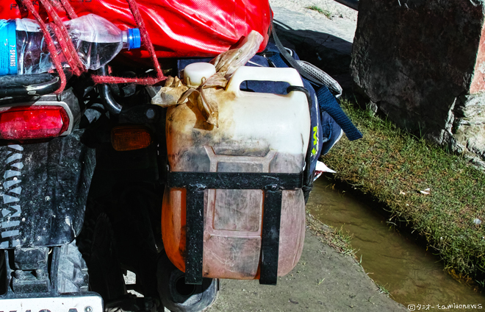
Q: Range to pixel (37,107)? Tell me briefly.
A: Somewhere near 115.4 centimeters.
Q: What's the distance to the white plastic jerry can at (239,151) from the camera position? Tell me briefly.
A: Roughly 109.1 centimeters from the viewpoint.
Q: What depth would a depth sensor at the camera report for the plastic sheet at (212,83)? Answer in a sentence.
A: I'd say 112.9 centimeters.
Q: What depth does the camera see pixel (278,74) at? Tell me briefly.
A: Somewhere near 114.6 centimeters.
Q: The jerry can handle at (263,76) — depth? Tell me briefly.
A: Maybe 113.4 centimeters.
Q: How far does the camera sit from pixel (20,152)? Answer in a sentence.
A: The depth is 120.0 centimeters.
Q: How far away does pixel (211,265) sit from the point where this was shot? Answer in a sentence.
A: That's 114.3 centimeters.
